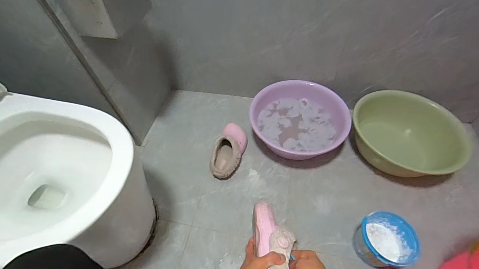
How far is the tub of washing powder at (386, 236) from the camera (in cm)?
62.9
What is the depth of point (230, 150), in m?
0.812
